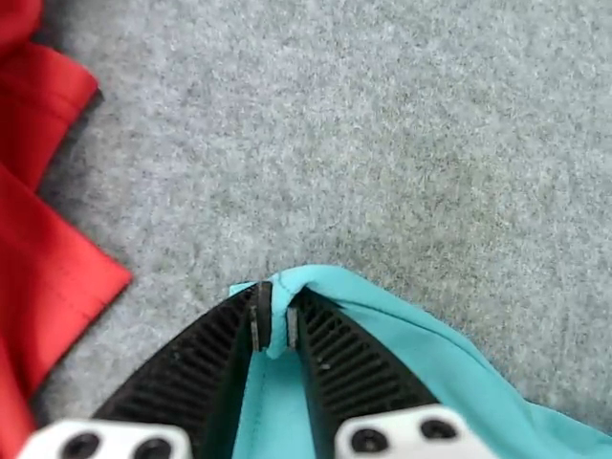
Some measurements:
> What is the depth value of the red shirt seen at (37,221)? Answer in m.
0.149 meters
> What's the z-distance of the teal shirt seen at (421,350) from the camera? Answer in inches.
5.8 inches
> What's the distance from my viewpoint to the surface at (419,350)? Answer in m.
0.148 meters
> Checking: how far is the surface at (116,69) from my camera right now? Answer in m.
0.169 meters
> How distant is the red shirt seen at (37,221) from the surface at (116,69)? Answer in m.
0.065 meters
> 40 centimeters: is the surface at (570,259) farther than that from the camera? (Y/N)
N
